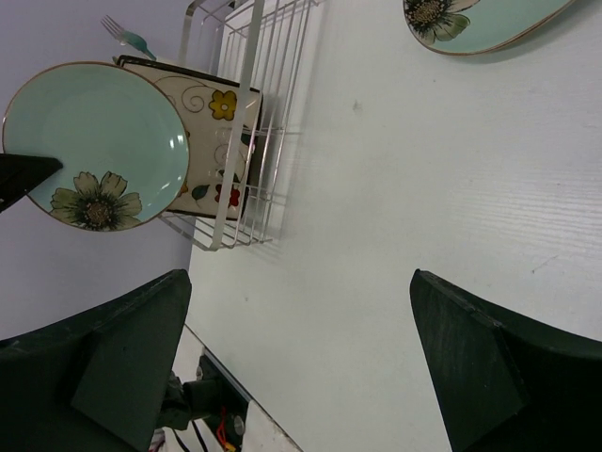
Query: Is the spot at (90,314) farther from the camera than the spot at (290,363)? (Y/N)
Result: N
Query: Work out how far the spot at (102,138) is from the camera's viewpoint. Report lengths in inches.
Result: 17.5
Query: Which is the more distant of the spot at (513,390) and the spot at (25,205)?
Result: spot at (25,205)
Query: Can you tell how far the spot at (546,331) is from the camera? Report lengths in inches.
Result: 3.2
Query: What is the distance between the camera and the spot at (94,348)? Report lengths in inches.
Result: 3.2
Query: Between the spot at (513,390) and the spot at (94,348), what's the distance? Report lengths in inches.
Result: 3.6
